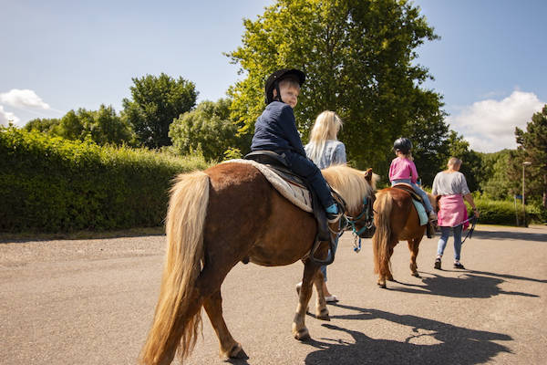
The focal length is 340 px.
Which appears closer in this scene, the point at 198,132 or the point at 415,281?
the point at 415,281

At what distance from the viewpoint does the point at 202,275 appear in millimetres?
2279

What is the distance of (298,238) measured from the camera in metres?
2.98

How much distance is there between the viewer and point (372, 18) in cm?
1656

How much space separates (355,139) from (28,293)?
16.3 m

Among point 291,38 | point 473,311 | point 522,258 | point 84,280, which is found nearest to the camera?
point 473,311

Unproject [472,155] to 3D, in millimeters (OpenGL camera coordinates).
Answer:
(30743, 4151, -52406)

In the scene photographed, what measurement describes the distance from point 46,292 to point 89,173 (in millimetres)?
6822

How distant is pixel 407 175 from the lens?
6.43 m

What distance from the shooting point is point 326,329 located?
3.74 metres

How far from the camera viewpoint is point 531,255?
9.62 m

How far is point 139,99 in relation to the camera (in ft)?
145

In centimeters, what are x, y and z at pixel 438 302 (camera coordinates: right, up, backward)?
(236, -172, -486)

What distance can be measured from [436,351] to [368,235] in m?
1.45

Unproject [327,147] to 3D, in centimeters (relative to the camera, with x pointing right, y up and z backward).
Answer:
(73, 47, -455)

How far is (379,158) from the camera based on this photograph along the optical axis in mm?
19469

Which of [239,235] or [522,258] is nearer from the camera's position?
[239,235]

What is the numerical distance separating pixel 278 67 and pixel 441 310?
14.2 meters

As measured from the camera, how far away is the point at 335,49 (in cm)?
1700

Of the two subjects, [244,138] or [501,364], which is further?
[244,138]

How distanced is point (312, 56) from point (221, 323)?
606 inches

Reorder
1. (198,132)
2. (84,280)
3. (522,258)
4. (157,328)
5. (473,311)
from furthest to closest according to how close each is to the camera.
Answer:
(198,132) → (522,258) → (84,280) → (473,311) → (157,328)

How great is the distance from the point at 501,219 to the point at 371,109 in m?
23.8
